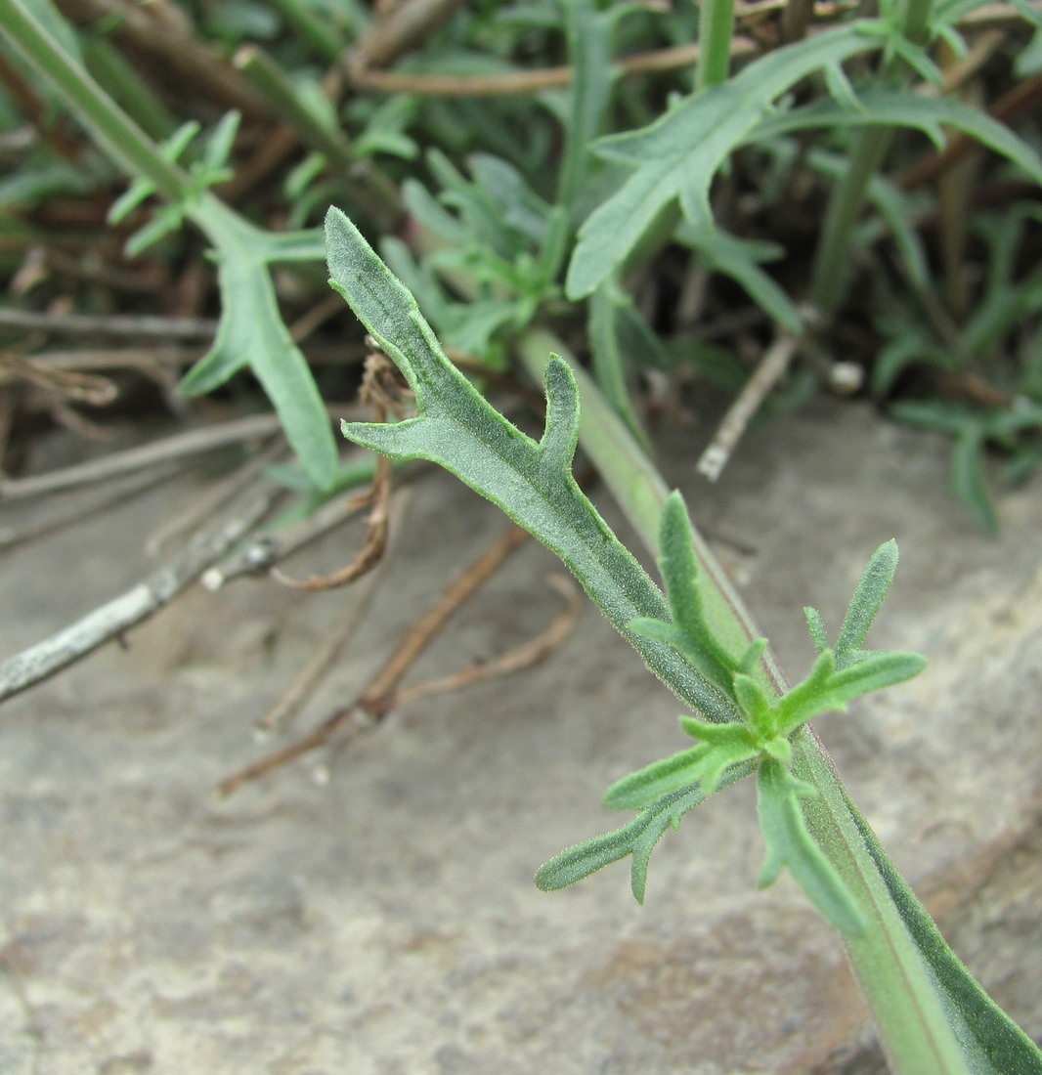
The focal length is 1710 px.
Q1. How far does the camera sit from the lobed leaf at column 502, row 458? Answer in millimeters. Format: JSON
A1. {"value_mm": 127}

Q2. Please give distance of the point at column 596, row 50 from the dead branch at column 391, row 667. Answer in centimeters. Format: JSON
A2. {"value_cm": 6.1}

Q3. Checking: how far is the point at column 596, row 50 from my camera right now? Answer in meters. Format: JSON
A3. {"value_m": 0.161}

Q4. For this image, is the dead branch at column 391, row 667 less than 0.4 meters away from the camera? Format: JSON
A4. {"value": true}

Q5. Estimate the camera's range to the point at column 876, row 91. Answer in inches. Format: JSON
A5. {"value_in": 5.9}

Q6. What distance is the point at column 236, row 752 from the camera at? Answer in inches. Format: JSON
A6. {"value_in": 6.5}

